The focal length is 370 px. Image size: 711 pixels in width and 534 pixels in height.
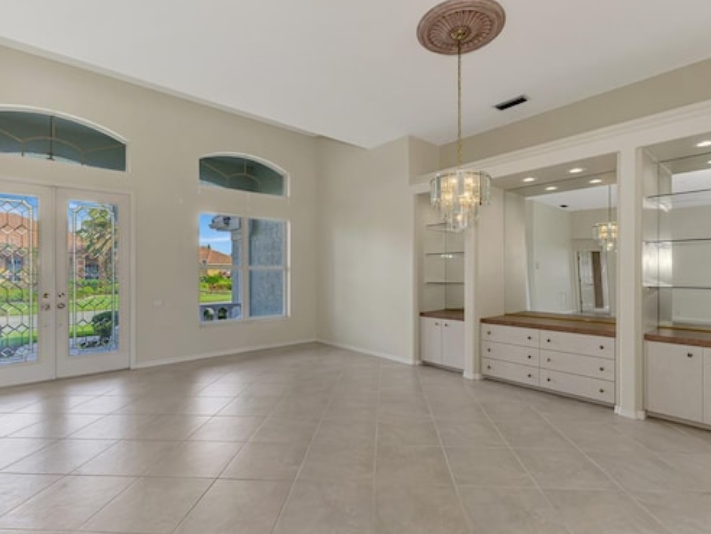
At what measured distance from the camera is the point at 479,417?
145 inches

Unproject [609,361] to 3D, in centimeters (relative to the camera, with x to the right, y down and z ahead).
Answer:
(269, 100, 389)

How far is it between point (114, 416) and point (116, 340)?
7.10 feet

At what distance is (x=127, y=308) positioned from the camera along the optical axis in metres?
5.58

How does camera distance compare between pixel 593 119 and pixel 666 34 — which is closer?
pixel 666 34

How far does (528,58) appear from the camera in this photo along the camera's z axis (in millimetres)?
3571

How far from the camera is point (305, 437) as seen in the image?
10.6ft

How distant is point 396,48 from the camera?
11.2ft

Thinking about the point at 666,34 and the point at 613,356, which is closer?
the point at 666,34

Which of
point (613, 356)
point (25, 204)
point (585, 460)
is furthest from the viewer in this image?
point (25, 204)

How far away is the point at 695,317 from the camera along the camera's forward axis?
12.8ft

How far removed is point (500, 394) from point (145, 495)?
12.1 ft

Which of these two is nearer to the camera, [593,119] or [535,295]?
[593,119]

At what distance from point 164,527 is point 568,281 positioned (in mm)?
4956

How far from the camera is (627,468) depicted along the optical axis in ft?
8.82

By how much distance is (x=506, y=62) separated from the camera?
3.64m

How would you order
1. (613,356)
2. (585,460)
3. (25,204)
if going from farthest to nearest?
(25,204), (613,356), (585,460)

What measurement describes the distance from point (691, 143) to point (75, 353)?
25.2 feet

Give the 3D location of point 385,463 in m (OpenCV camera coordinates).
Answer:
(0.23, 1.49, 2.78)

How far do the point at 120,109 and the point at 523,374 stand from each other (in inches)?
266

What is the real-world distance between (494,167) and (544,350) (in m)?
2.38

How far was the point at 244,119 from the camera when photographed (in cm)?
681

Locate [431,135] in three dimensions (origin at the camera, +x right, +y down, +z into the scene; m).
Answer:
(1.18, -2.04, 5.71)
